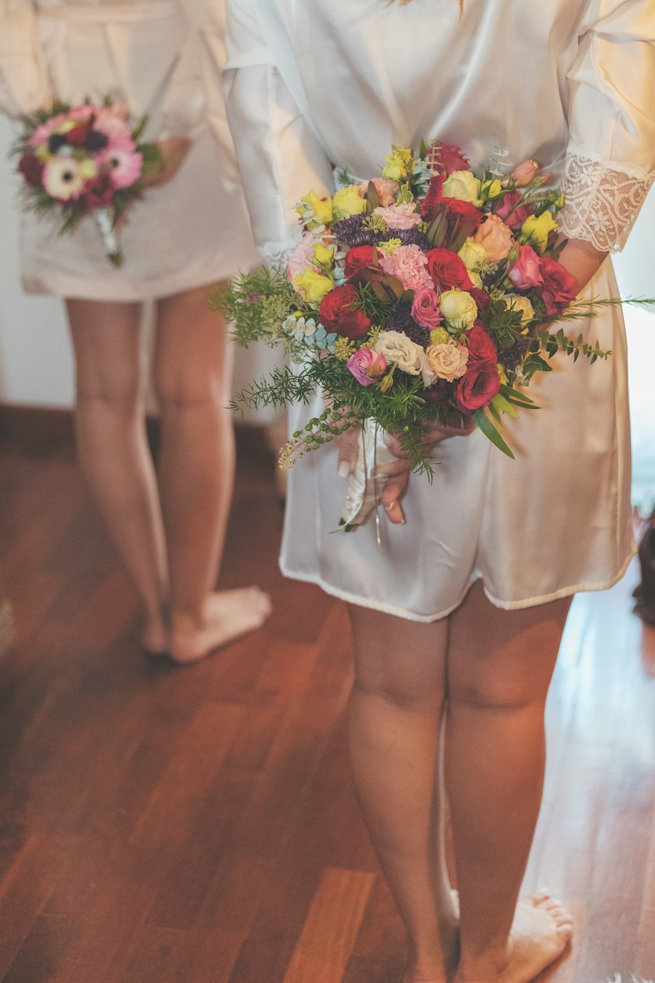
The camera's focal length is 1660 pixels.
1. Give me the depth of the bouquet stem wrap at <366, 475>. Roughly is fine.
The bouquet stem wrap at <366, 475> has a depth from the camera of 1.7 meters.
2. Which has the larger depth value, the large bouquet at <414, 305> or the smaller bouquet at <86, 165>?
Of the large bouquet at <414, 305> and the smaller bouquet at <86, 165>, the more remote from the camera is the smaller bouquet.
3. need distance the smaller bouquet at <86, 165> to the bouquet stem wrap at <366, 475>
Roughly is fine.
The real-world distance between the smaller bouquet at <86, 165> and the bouquet stem wrap at <366, 475> is approximately 0.8 meters.
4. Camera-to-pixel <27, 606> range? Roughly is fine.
The photo places pixel <27, 606> at a depth of 2.7 meters.
